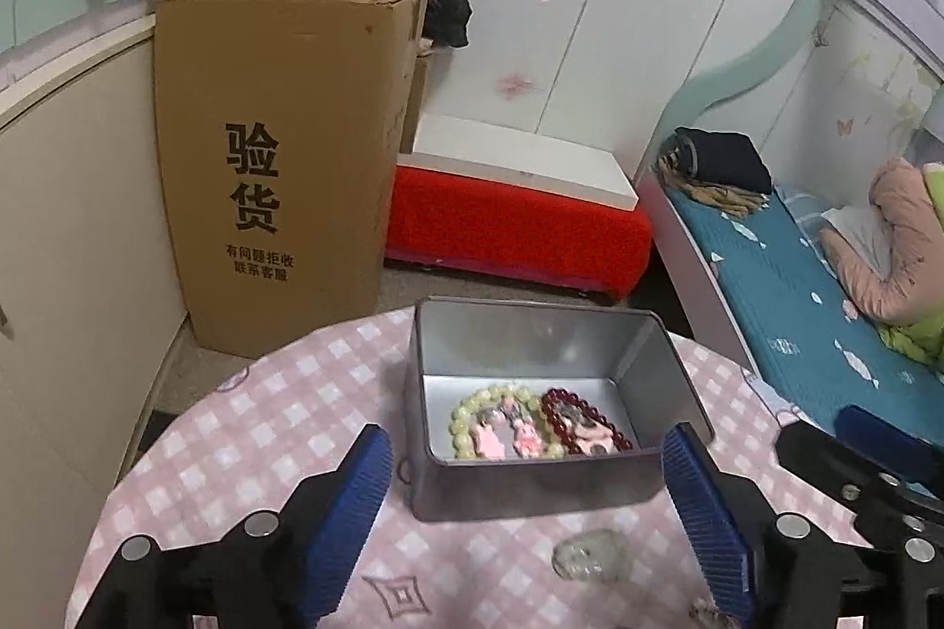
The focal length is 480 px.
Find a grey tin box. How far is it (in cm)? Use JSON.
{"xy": [615, 358], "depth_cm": 30.7}
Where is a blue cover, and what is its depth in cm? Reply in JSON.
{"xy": [816, 347], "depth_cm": 98.3}
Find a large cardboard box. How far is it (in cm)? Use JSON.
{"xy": [279, 77], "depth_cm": 59.3}
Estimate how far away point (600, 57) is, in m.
1.301
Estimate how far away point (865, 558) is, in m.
0.065
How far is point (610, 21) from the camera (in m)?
1.217
